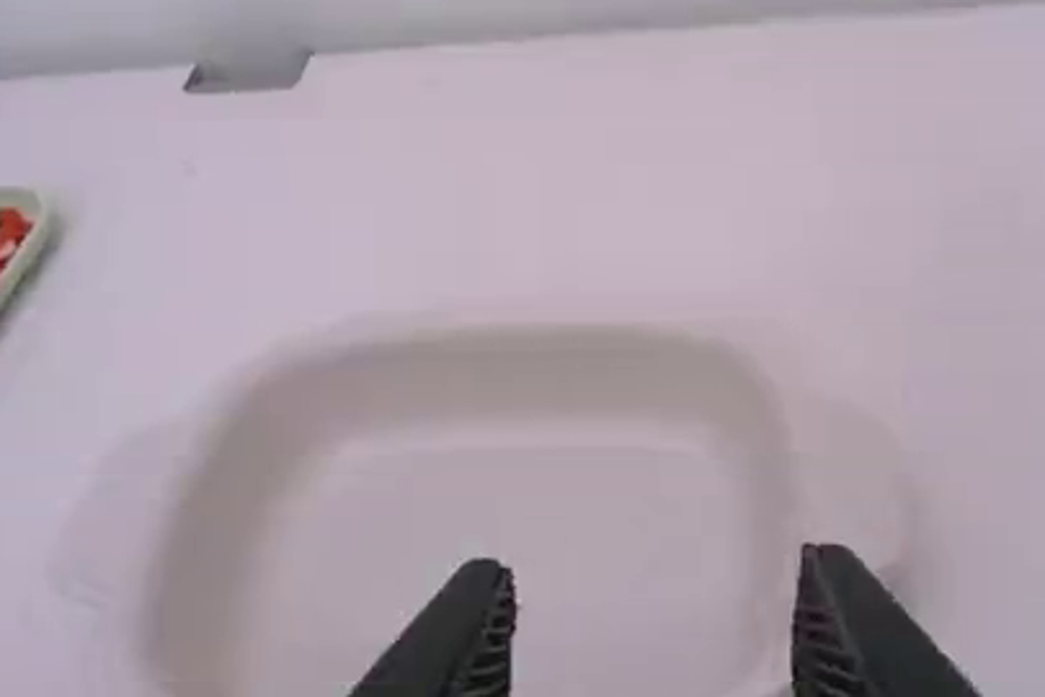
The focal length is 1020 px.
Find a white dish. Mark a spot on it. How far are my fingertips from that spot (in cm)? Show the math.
Where the fingertips would meet: pixel (658, 610), depth ~ 9.5 cm
White dish: pixel (633, 465), depth ~ 33.3 cm
Ahead = object depth - fingertip depth = 33.3 - 9.5 = 23.8 cm
Right of the fingertips ~ -0.6 cm
Down from the fingertips ~ 4.0 cm
Total distance = sqrt(ahead**2 + right**2 + down**2) = sqrt(23.8**2 + (-0.6)**2 + 4.0**2) = 24.1 cm
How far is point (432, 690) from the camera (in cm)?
7.2
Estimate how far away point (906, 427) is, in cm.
34.0
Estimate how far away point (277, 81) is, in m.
0.543
